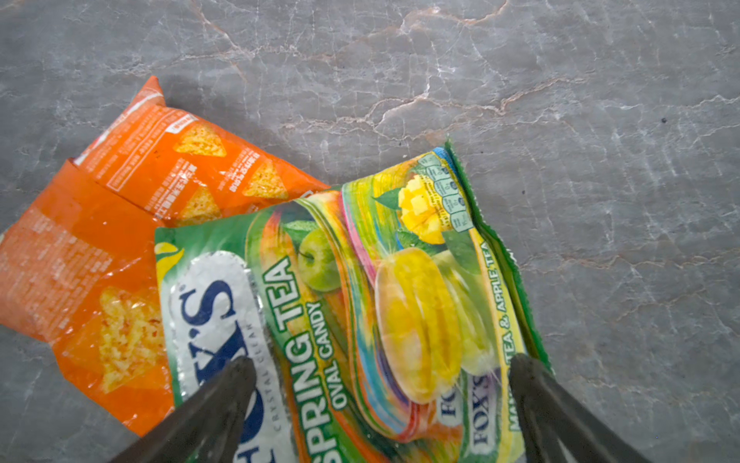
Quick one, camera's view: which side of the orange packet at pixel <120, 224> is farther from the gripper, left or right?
Left.
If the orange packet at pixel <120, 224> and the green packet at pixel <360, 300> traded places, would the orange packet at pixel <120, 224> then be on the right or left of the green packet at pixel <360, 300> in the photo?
Right.
